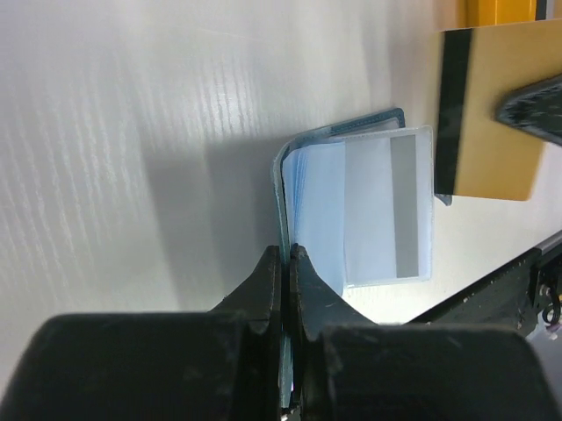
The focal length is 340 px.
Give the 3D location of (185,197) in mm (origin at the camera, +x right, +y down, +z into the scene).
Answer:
(-45, -6, 154)

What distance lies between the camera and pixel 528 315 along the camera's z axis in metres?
0.407

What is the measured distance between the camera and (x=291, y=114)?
6.82 inches

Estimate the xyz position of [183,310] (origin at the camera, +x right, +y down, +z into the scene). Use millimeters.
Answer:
(-50, 48, 167)

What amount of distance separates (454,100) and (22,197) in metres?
0.184

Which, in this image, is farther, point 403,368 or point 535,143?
point 535,143

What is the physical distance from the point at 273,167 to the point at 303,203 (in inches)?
0.91

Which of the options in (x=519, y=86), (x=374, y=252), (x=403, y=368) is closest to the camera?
(x=403, y=368)

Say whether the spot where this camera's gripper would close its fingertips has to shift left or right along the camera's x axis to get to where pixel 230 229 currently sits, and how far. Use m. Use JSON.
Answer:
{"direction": "left", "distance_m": 0.028}

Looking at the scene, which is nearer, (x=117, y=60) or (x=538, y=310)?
(x=117, y=60)

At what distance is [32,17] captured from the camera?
11.2 cm

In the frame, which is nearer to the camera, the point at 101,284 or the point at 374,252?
the point at 101,284

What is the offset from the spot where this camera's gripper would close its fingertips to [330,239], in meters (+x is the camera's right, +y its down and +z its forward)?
(0.023, -0.004, 0.035)

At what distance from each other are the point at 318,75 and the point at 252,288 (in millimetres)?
124

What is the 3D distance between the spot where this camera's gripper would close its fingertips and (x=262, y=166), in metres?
0.049

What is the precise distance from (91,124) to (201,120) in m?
0.043

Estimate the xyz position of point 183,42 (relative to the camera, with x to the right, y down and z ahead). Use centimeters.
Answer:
(-4.1, -6.8, 13.8)

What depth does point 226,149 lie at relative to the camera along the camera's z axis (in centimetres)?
15.9

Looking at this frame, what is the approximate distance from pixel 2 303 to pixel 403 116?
0.221 meters

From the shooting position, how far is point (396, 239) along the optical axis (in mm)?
189

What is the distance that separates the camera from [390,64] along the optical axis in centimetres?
20.1

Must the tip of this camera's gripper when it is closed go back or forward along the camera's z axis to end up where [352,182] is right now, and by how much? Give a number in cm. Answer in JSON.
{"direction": "forward", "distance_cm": 3.1}

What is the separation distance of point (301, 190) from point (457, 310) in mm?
236

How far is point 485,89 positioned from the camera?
0.496 feet

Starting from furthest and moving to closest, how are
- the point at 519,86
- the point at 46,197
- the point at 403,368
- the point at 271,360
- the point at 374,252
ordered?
the point at 374,252 → the point at 519,86 → the point at 46,197 → the point at 271,360 → the point at 403,368

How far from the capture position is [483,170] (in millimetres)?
170

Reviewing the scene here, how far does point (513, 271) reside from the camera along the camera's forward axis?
0.364 m
